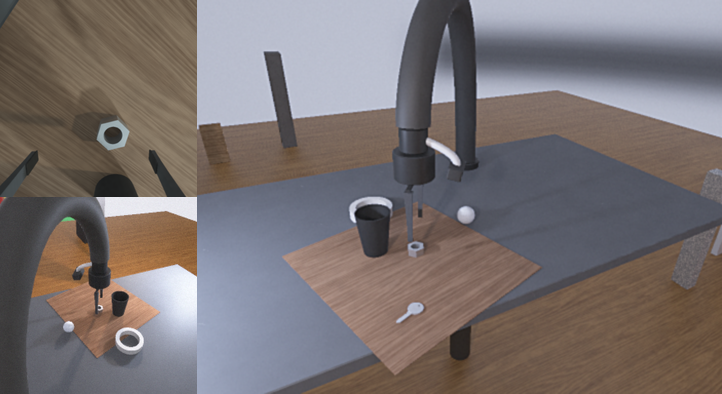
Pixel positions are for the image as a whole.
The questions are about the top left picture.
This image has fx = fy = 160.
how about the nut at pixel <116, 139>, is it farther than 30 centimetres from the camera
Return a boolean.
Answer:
false
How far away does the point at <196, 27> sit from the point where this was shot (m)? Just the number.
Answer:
0.167
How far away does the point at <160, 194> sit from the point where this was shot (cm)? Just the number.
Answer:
21.5
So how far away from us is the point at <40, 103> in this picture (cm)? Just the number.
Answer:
18.9
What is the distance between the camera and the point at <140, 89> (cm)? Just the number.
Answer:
18.3
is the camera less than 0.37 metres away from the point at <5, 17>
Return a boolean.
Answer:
true
